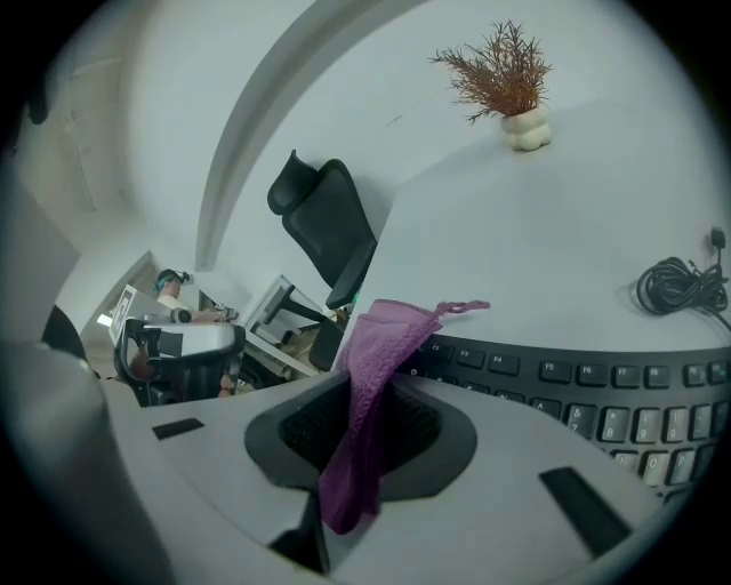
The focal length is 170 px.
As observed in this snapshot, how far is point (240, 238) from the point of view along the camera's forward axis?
1123mm

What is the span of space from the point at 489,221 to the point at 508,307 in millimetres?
134

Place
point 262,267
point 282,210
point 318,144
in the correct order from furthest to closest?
point 262,267 → point 282,210 → point 318,144

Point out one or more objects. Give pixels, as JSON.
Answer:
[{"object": "keyboard", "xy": [571, 376]}, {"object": "cloth", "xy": [368, 376]}, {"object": "coiled cable", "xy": [675, 286]}, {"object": "small potted dried plant", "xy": [509, 80]}]

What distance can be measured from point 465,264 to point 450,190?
0.814 feet

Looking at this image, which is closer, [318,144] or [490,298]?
[490,298]

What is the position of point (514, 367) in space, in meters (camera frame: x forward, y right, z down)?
(0.070, 0.078, 0.041)

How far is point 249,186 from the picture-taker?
2.628 ft

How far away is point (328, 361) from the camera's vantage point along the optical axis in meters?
0.678

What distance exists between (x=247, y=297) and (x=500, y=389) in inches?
90.78

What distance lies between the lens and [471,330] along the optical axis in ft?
0.407

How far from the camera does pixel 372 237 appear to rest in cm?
70.1

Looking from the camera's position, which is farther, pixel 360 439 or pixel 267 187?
pixel 267 187

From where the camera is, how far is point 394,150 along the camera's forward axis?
568 millimetres

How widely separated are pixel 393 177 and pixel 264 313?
120.3 cm

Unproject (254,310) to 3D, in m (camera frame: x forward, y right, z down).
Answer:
(1.100, -0.796, 0.149)

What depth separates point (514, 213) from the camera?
16.2 cm

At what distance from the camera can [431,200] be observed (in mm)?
347
